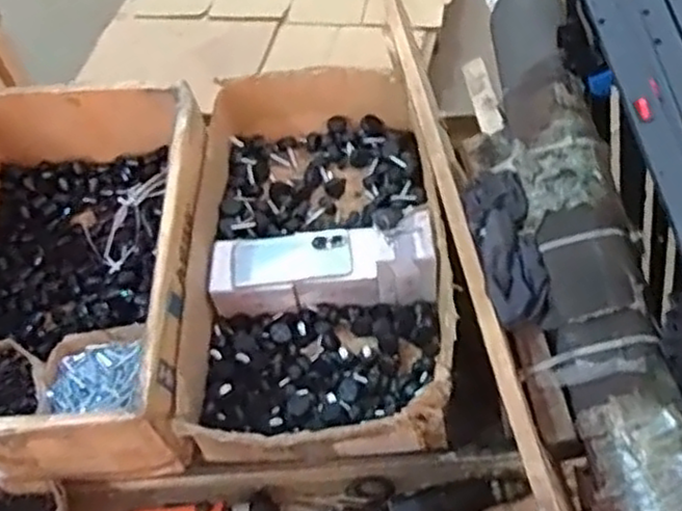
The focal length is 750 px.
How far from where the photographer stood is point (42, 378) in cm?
98.5

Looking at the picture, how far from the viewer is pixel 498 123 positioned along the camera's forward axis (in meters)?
1.09

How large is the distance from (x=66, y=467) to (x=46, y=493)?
6.7 cm

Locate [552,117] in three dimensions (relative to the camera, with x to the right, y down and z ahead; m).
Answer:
(0.284, -0.185, 0.986)

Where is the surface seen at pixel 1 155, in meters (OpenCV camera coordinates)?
(-0.524, -0.155, 1.203)

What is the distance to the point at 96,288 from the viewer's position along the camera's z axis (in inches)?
43.99

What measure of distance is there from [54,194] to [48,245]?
85mm

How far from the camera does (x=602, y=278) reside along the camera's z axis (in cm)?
83.8

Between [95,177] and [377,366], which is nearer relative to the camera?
[377,366]

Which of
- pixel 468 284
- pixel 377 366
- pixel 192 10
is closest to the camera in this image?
pixel 468 284

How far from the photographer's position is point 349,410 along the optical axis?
93.7cm

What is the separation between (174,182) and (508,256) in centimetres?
45.4

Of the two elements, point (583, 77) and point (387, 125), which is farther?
point (387, 125)

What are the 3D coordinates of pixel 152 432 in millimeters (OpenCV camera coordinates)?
(-211, 200, 861)

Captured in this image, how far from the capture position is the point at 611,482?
2.440ft

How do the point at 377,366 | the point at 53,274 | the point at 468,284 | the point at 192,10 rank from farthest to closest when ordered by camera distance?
the point at 192,10 > the point at 53,274 > the point at 377,366 > the point at 468,284

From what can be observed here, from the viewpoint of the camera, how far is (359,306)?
1.05m

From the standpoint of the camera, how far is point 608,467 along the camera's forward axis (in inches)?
29.53

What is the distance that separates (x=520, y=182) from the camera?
0.95 m

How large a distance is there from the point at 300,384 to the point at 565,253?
37.8 centimetres

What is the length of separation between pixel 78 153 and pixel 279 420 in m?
0.58

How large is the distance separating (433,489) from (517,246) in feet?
1.08

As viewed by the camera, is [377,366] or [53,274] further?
[53,274]
